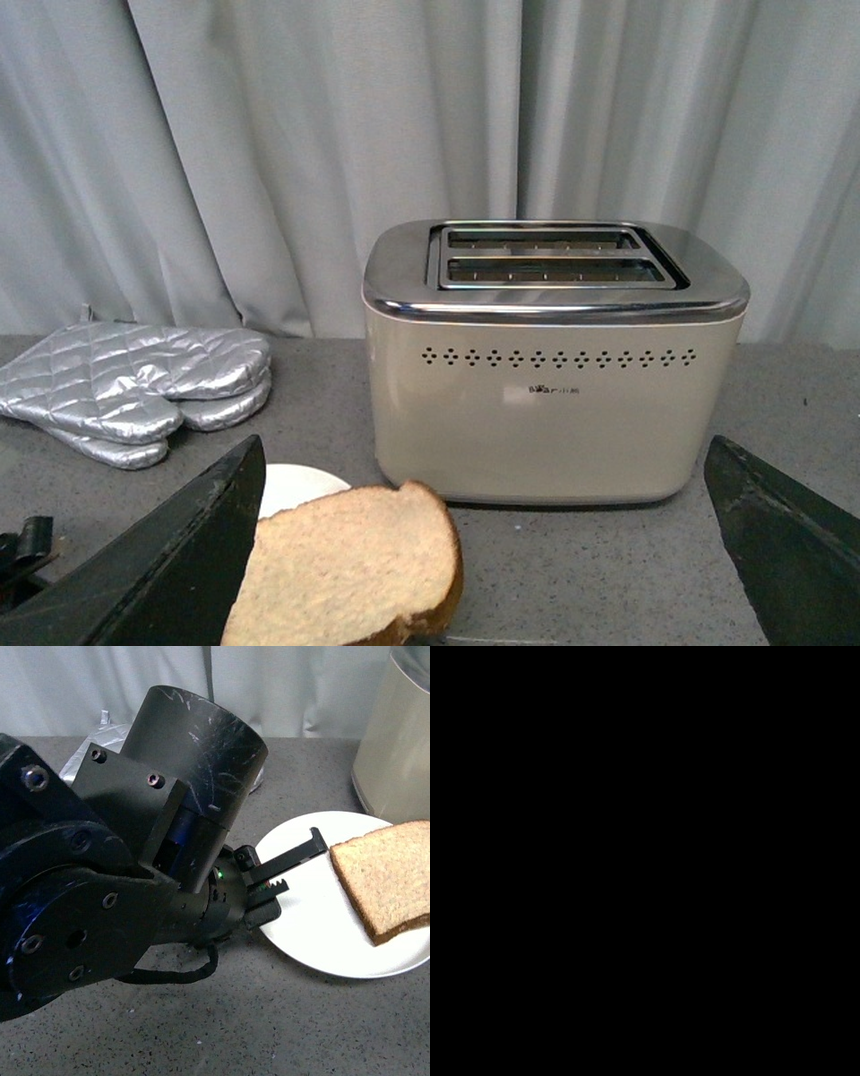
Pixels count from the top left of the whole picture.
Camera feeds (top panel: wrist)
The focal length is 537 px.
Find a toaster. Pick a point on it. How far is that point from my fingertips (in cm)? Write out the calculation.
Where the fingertips would meet: at (472, 450), depth ≈ 10.0 cm
Toaster: at (551, 365), depth ≈ 33.3 cm
Ahead = object depth - fingertip depth = 33.3 - 10.0 = 23.3 cm
Right of the fingertips ≈ 6.7 cm
Down from the fingertips ≈ 0.0 cm
Total distance = √(ahead² + right² + down²) = √(23.3² + 6.7² + 0.0²) = 24.2 cm
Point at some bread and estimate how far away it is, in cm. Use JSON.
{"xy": [351, 572], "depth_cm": 29.2}
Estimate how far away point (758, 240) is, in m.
0.558
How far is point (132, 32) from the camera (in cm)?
46.2
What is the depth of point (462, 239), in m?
0.425
